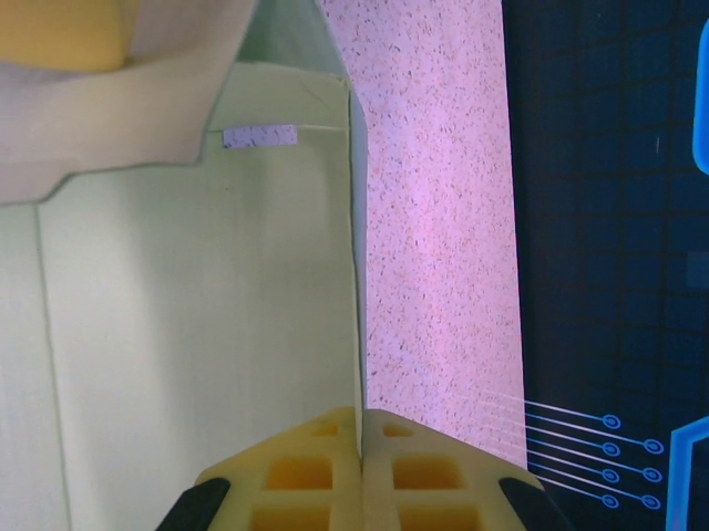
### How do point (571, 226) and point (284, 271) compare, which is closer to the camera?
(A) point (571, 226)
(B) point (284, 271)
(B) point (284, 271)

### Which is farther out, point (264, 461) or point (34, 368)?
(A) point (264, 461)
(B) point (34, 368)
(B) point (34, 368)

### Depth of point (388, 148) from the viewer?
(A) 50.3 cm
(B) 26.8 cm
(B) 26.8 cm

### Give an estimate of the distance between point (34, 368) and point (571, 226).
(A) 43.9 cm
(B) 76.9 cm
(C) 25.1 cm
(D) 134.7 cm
(A) 43.9 cm

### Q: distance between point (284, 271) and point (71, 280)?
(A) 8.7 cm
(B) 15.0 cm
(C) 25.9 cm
(A) 8.7 cm

